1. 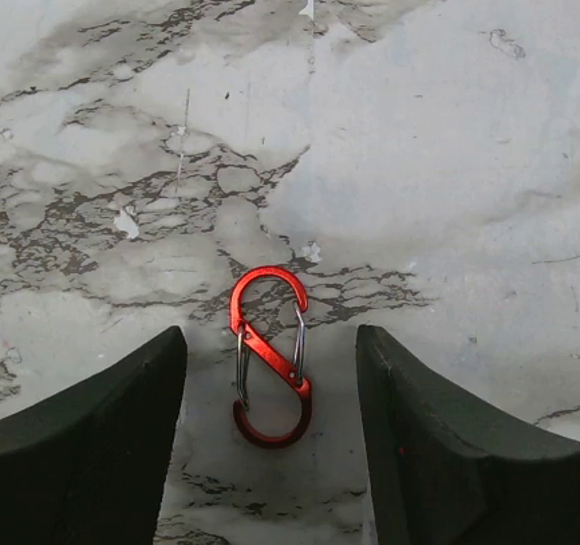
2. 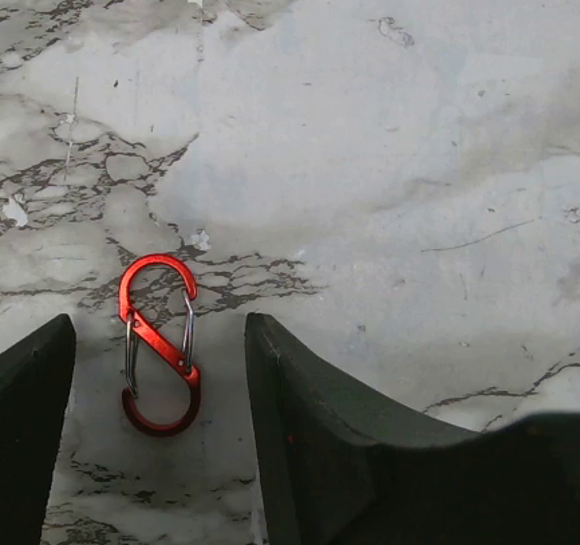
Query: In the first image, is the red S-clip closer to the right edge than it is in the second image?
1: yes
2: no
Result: 1
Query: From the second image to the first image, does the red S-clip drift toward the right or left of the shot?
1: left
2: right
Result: 2
